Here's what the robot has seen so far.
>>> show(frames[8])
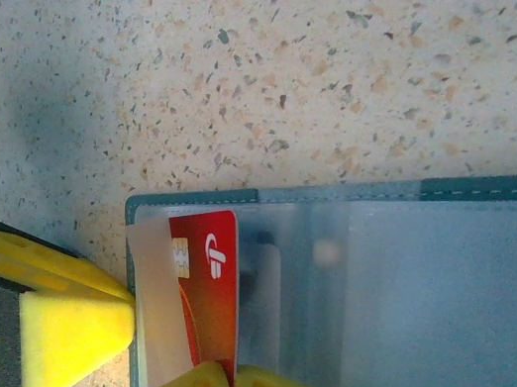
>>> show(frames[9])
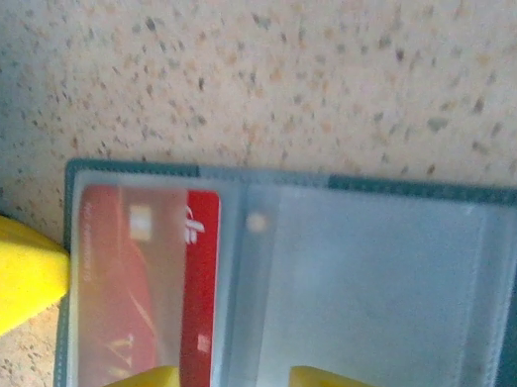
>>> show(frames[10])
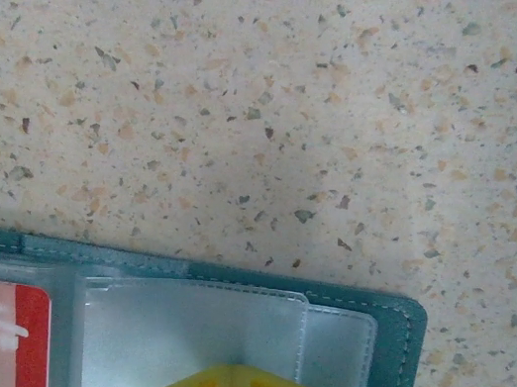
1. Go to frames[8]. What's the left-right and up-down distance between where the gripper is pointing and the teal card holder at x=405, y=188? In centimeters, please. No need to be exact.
right 4 cm / up 4 cm
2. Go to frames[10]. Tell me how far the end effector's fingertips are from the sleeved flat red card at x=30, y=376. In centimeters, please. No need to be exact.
5 cm
